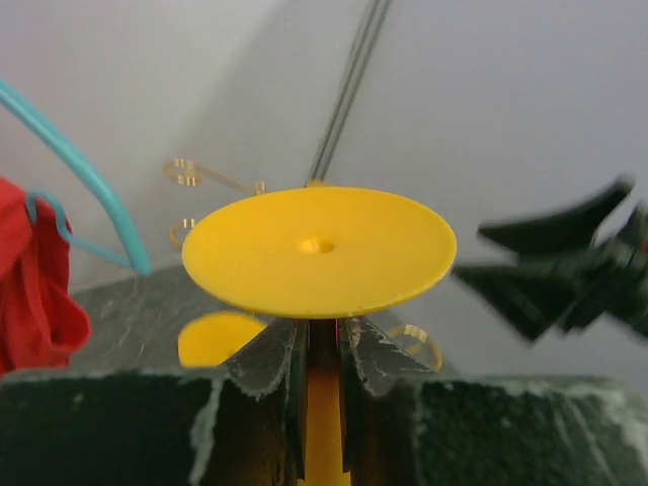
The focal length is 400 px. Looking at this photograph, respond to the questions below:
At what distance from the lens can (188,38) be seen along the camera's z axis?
0.538 meters

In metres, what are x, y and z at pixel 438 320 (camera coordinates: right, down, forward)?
(0.239, 0.172, 0.871)

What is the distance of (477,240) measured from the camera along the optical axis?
30.59 inches

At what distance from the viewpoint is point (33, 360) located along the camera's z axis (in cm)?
27.6

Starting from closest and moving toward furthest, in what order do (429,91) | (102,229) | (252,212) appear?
(252,212), (102,229), (429,91)

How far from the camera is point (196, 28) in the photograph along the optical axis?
0.539m

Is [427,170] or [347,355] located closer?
[347,355]

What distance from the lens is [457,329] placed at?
2.786 feet

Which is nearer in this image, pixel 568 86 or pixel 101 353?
pixel 101 353

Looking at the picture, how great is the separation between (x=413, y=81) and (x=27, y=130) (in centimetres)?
64.1

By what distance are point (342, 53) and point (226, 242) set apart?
2.593 ft

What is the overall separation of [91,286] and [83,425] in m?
0.732

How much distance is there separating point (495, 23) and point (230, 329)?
67.2 cm

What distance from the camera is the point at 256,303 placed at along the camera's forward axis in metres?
0.084

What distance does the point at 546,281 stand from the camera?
0.276m

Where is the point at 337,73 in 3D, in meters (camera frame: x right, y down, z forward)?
(0.015, -0.353, 0.823)

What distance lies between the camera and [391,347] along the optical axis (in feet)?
0.291

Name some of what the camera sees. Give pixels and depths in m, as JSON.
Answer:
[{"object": "stem", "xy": [324, 426], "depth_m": 0.108}]
